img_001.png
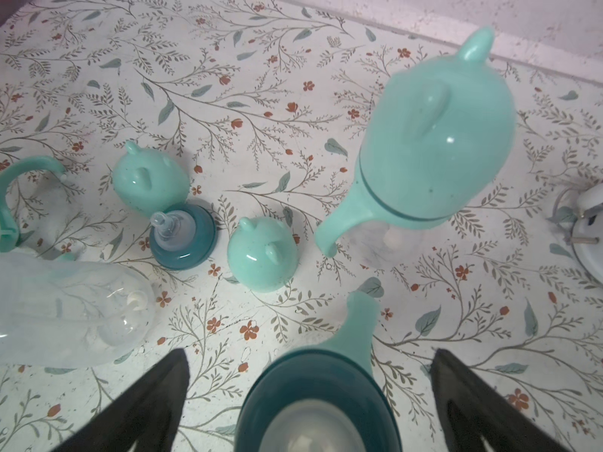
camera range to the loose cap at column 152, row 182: 10.2 inches.
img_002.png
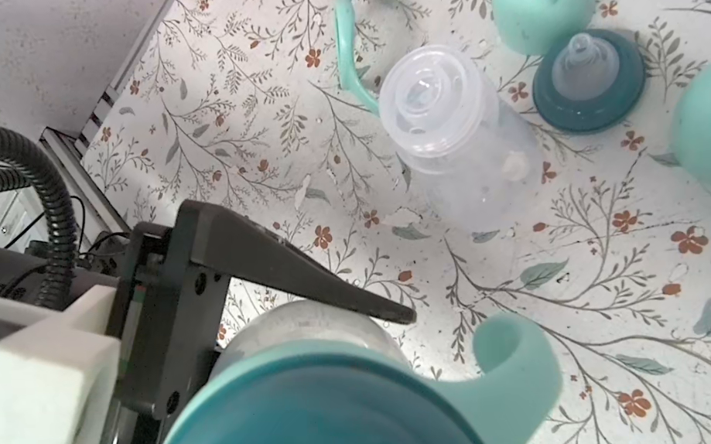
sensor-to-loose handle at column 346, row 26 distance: 15.9 inches.
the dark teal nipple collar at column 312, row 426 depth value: 3.1 inches.
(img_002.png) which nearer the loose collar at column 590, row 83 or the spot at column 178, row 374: The spot at column 178, row 374.
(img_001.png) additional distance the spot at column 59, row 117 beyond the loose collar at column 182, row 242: 3.8 inches.
